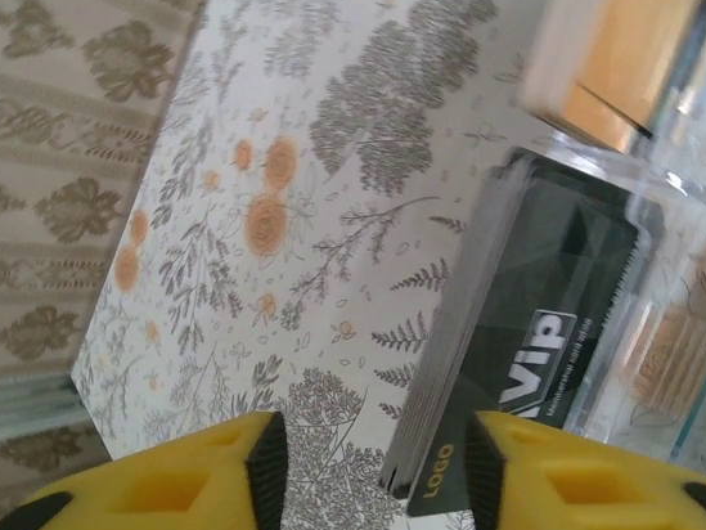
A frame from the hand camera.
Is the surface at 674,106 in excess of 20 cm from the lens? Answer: No
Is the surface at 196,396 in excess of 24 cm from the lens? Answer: Yes
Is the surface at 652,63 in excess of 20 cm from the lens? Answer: No
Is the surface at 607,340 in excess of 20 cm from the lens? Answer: No
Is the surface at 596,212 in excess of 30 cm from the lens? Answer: No
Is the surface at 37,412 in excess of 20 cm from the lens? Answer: Yes
